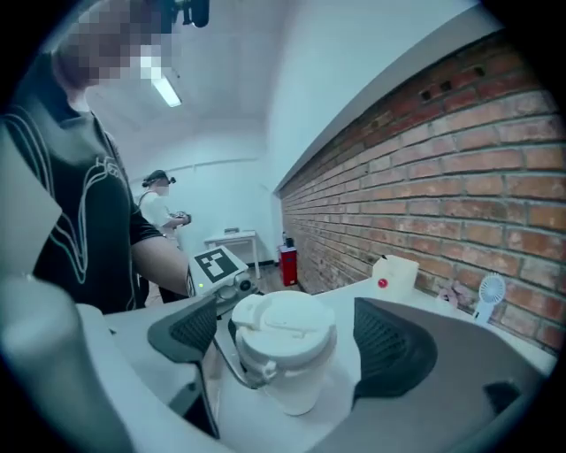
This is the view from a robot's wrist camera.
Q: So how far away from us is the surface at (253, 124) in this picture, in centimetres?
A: The depth is 207.6 cm.
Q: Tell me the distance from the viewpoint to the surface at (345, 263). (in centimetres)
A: I'd say 73.4 cm.
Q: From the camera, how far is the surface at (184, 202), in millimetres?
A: Maybe 1964 mm.
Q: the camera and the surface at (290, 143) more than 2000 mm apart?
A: nope
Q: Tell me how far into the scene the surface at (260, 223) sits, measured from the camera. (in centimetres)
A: 235.3 cm, roughly.
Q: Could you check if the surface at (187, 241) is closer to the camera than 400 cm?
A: yep
